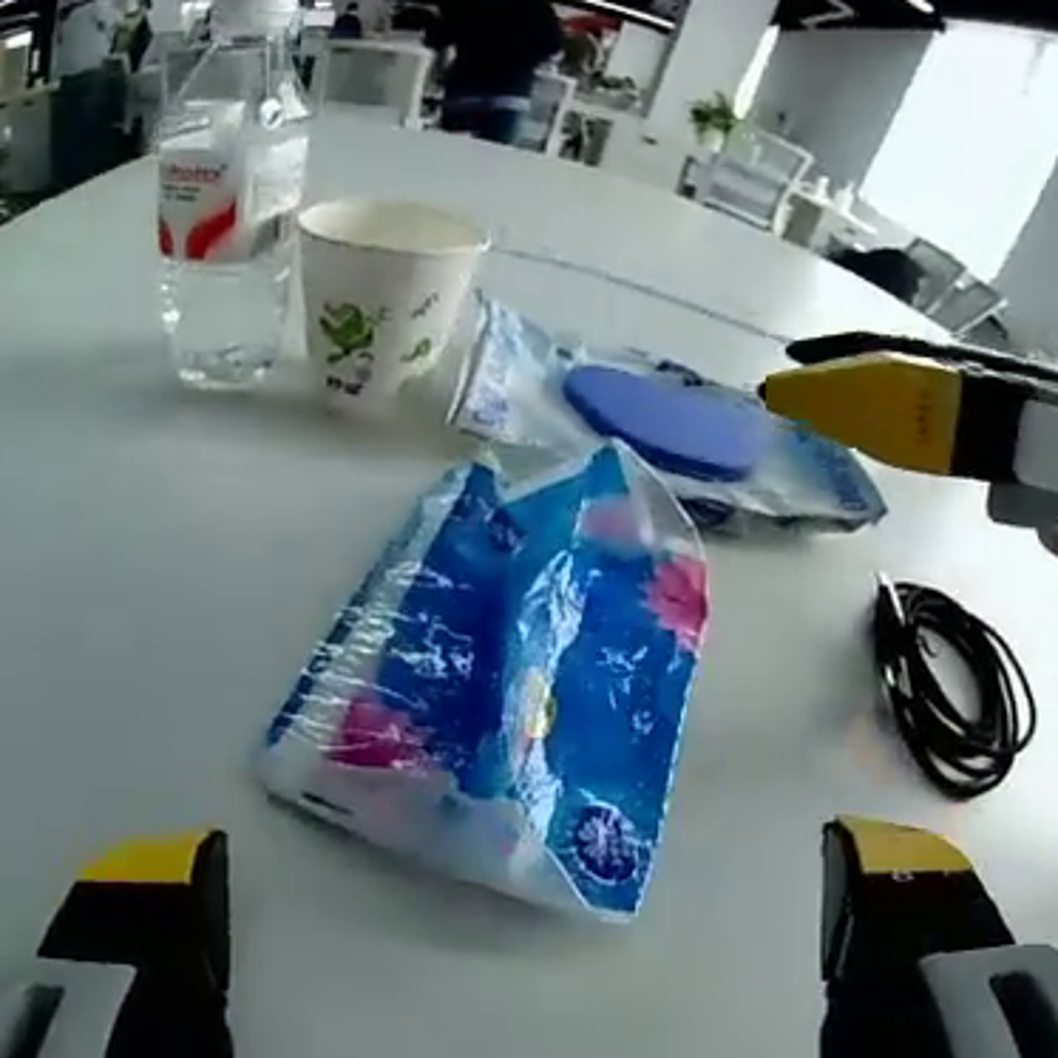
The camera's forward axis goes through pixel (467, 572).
Question: How many mm is the blue packet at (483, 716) from the camera along each axis? The axes are x right, y down, z forward; give signed x, y, z.
Answer: (-5, 35, 152)

Question: Find the paper cup in the camera frame (x right, y down, z forward) and report its coordinates in mm.
Answer: (-42, -109, 185)

